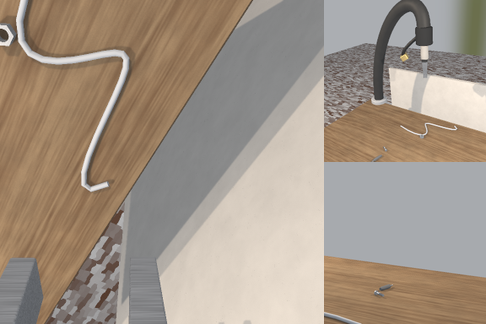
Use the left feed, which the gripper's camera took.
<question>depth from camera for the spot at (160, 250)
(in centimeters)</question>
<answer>The depth is 77.9 centimeters.</answer>
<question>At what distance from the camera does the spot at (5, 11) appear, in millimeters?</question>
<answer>Somewhere near 286 millimeters.</answer>
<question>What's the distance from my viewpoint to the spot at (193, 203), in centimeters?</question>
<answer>Close to 73.1 centimeters.</answer>
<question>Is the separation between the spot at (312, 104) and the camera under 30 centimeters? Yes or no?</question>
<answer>no</answer>
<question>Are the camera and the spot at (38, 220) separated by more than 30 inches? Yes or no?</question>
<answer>no</answer>
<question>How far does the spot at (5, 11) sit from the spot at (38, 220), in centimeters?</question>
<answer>Around 21.7 centimeters.</answer>
